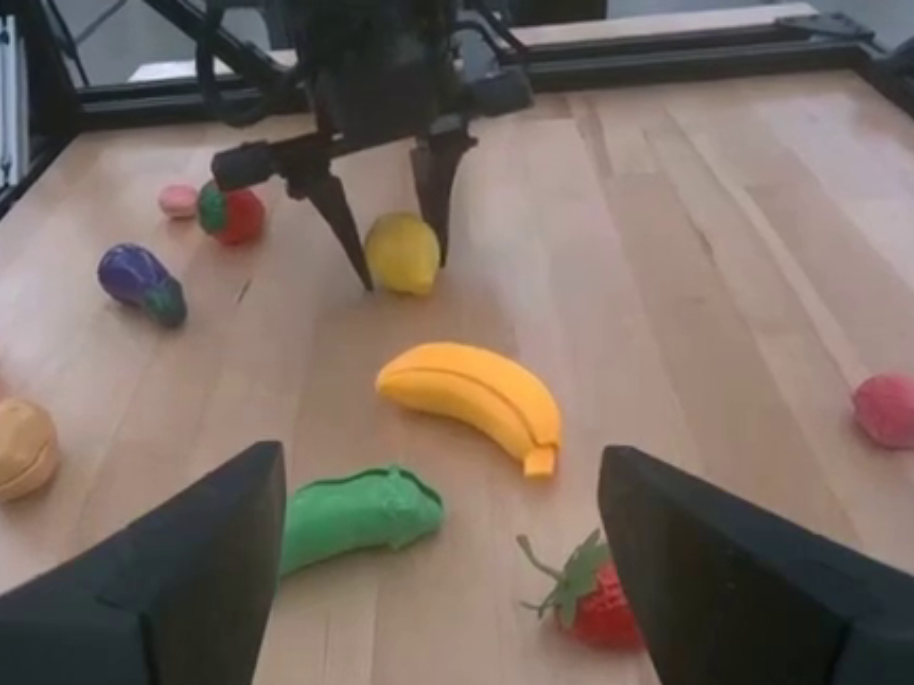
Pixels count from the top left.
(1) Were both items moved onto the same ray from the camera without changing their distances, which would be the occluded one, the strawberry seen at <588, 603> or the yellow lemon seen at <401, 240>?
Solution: the yellow lemon
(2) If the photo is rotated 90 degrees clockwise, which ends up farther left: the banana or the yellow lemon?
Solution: the banana
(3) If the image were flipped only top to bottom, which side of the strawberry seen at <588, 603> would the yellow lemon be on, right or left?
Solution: left
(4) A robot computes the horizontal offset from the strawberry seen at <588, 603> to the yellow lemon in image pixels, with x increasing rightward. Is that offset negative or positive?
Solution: negative
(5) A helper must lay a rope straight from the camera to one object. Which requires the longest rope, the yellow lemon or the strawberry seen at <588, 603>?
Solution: the yellow lemon
